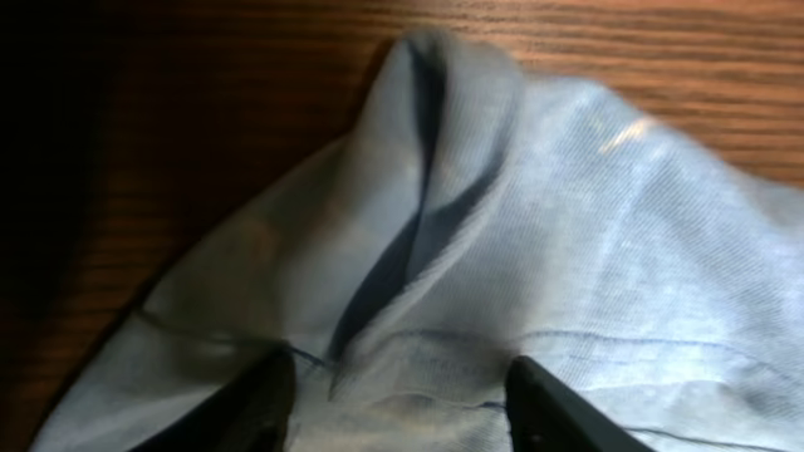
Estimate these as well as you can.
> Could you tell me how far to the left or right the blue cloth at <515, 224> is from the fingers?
Right by 2.6 centimeters.
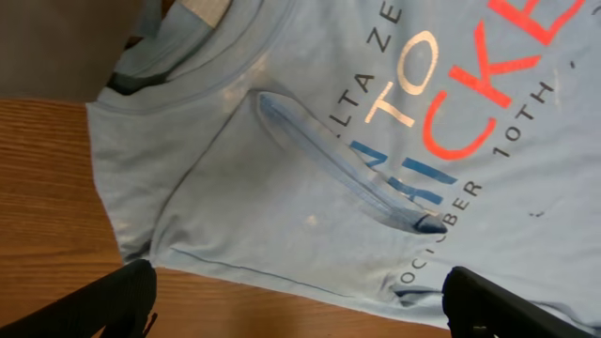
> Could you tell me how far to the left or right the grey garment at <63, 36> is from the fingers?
Left by 10.7 centimeters.
